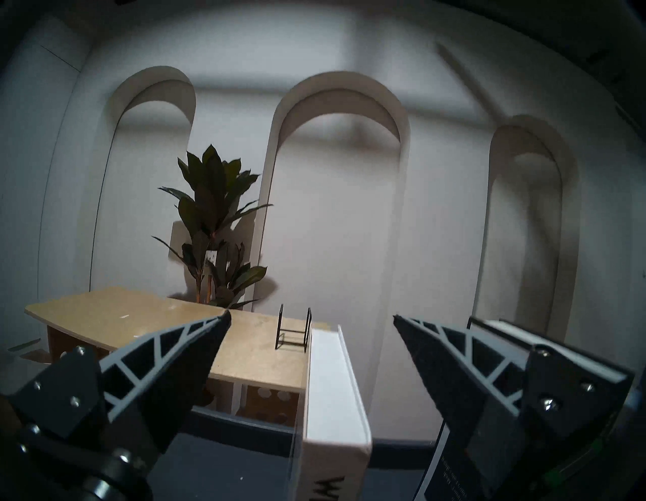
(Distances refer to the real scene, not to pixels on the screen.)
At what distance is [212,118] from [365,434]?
1.692 metres

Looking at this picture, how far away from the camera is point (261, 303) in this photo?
5.172 feet

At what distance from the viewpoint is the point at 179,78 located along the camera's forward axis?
1.481 meters

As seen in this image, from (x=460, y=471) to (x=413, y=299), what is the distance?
1.242 meters

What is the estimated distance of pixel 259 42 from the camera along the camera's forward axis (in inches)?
54.13

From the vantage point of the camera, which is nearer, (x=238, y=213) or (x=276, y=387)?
(x=276, y=387)

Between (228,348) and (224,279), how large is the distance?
0.553 metres

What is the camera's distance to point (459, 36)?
136.8cm

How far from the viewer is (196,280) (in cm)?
127.6

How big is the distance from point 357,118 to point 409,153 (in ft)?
1.489

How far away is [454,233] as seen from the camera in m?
1.371

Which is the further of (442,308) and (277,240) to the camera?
(277,240)

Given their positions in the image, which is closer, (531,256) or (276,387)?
(276,387)

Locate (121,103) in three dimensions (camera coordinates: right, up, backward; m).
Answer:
(-1.499, 1.112, -1.497)

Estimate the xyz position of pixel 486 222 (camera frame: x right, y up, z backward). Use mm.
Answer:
(1112, 198, -1556)

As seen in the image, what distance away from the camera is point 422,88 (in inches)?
54.00

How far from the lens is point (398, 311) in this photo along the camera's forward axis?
1379 mm

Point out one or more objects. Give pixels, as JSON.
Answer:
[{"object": "thin grey-white WELCOME book", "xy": [332, 385]}]
